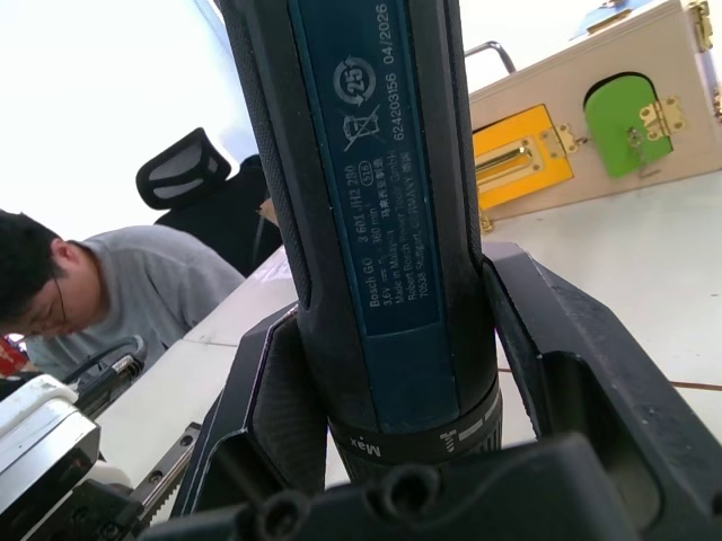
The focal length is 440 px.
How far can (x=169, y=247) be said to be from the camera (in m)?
0.88

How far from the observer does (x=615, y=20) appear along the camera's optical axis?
310mm

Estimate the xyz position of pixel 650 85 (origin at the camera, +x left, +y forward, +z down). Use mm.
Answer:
(-208, 313, -133)

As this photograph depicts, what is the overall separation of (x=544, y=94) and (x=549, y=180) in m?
0.07

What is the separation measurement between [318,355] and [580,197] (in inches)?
14.84

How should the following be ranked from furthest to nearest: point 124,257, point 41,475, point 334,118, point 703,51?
point 124,257
point 703,51
point 41,475
point 334,118

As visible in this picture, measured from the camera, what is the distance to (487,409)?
81 millimetres

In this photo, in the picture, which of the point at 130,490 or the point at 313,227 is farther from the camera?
the point at 130,490

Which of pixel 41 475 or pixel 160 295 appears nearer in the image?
pixel 41 475

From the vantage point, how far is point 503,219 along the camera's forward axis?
421 mm

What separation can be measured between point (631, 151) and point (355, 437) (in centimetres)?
35.2

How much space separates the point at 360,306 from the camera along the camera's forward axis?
6.8cm

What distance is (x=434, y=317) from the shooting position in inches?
2.75

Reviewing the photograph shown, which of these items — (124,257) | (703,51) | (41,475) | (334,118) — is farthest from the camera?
(124,257)

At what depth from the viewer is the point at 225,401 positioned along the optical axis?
0.214ft

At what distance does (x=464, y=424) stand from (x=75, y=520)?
129mm

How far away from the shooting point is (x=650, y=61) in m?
0.31

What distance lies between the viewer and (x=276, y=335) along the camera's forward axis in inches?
3.03

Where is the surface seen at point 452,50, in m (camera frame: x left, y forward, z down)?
(-0.013, 0.061, -0.031)

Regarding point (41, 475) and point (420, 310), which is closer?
point (420, 310)

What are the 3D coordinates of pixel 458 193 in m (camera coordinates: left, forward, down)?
(-0.014, 0.066, -0.011)
